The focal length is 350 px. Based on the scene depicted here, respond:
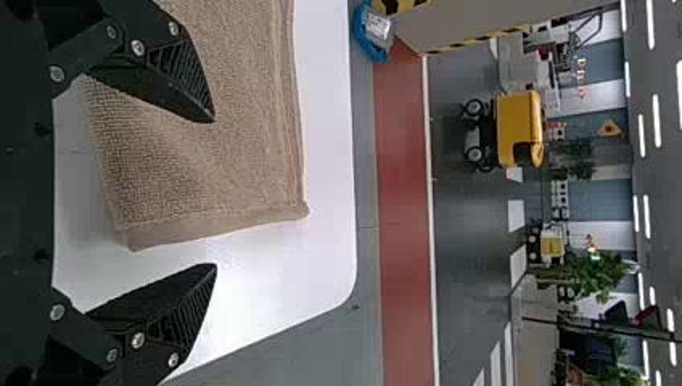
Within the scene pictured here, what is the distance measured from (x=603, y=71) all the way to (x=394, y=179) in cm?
1338.8

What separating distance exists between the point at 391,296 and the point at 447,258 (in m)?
1.173

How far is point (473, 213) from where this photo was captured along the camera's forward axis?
4088 mm

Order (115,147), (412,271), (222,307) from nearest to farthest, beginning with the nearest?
(115,147)
(222,307)
(412,271)

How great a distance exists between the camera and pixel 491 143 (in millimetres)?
3754

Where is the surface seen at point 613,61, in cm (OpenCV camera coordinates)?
(903.9, -438.6, 1169.7)

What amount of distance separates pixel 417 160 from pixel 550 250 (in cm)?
624.7

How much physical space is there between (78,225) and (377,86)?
2.146m

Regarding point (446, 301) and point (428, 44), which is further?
point (446, 301)

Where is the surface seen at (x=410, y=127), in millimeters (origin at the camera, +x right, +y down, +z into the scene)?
(489, -482, 2644)

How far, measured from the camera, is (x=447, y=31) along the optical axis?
2.407 m

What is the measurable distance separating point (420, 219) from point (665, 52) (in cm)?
836.5

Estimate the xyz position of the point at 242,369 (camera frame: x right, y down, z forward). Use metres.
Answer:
(-0.373, 0.637, 1.244)

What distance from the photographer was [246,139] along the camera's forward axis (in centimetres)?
27.9

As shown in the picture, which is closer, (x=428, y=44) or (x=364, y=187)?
(x=364, y=187)

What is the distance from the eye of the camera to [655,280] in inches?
367.72

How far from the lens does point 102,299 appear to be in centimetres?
19.2

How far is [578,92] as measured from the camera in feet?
40.201

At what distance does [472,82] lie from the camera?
14.289ft

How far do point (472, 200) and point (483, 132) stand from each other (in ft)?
2.589

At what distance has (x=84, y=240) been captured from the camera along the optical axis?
187mm

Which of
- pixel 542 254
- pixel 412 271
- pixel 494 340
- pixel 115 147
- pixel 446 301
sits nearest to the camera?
pixel 115 147

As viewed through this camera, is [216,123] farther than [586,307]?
No
